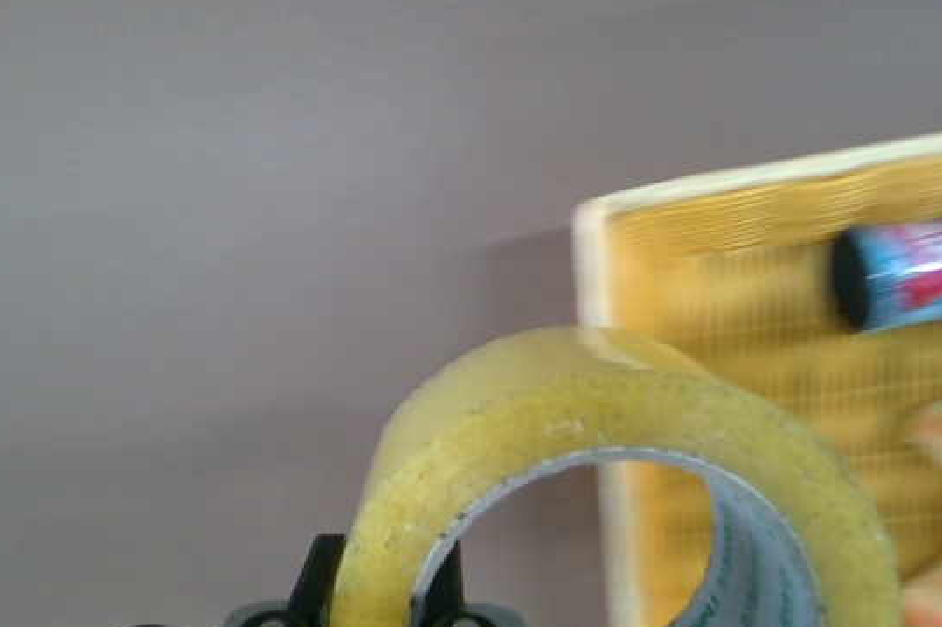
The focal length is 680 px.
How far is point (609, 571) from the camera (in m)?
0.35
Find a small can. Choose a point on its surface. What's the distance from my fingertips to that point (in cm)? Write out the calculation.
Where the fingertips would meet: at (389, 578), depth ~ 16.4 cm
Small can: at (906, 273), depth ~ 27.5 cm
Ahead = object depth - fingertip depth = 27.5 - 16.4 = 11.1 cm
Right of the fingertips ~ 20.4 cm
Down from the fingertips ~ -8.4 cm
Straight-line distance = sqrt(ahead**2 + right**2 + down**2) = sqrt(11.1**2 + 20.4**2 + (-8.4)**2) = 24.7 cm
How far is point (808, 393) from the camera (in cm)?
33.1
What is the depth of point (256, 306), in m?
0.36
